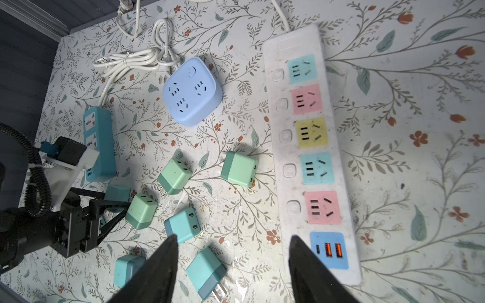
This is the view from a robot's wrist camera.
If this photo were flipped left-to-right, would the long white plastic power strip be to the right or left of the green plug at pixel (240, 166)? Answer: Left
Is pulling the long white plastic power strip to the right in the photo a way to move it away from the light-blue cube socket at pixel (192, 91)? Answer: Yes
Which would be easier to squeeze onto a nearly full shelf, the light-blue cube socket or the green plug? Answer: The green plug
Suppose a cable pulls the long white plastic power strip and the light-blue cube socket toward the lens at the same speed. Does the long white plastic power strip arrive first? Answer: Yes
